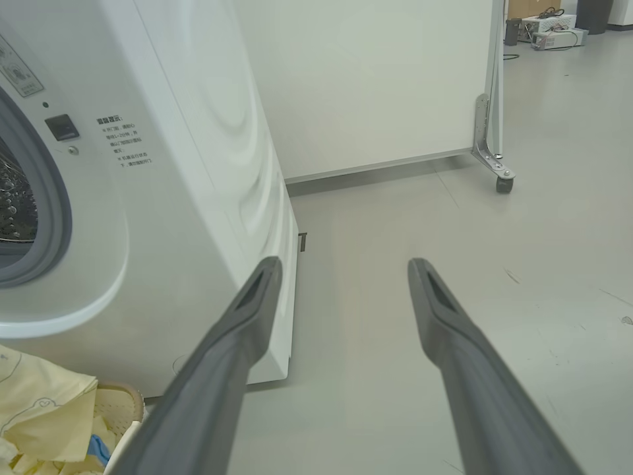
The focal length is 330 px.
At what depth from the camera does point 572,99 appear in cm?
119.8

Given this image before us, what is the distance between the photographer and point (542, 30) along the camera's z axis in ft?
6.509

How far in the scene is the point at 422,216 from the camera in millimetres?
790

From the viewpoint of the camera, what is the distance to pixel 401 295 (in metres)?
0.603

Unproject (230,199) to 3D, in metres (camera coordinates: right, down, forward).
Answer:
(-0.100, -0.045, 0.383)

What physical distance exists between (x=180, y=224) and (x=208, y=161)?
7.4 centimetres

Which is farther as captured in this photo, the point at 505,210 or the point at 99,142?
the point at 505,210

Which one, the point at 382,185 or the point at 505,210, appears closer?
the point at 505,210

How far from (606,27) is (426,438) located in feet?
9.667

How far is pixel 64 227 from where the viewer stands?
12.95 inches

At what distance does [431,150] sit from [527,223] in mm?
317

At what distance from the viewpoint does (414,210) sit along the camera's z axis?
0.815m

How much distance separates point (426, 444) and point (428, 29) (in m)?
0.809

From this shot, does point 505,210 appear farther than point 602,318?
Yes

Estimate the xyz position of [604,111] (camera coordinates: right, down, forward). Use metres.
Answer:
(1.016, -0.443, 1.064)

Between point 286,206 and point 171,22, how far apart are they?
44.2 centimetres

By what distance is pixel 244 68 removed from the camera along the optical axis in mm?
538

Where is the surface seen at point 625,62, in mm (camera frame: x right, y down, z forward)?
(1538, -874, 1474)

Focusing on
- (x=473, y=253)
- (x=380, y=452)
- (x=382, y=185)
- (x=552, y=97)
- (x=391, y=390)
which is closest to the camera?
(x=380, y=452)

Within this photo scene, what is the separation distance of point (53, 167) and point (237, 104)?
0.248 metres

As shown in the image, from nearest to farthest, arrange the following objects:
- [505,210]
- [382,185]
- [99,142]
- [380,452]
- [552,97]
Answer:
1. [99,142]
2. [380,452]
3. [505,210]
4. [382,185]
5. [552,97]

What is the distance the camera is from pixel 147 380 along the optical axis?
0.476 meters

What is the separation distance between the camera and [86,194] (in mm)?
309
